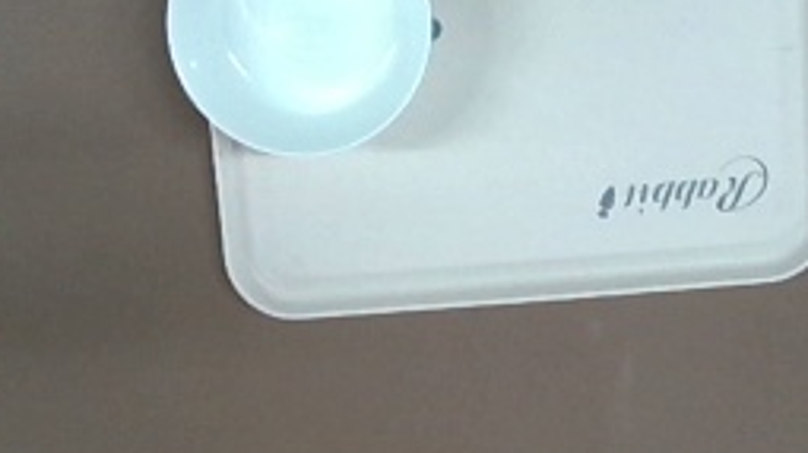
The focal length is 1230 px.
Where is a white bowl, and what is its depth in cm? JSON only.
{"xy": [296, 7], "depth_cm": 58.8}
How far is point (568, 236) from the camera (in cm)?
62.1
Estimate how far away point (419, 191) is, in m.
0.618
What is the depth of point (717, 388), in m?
0.633
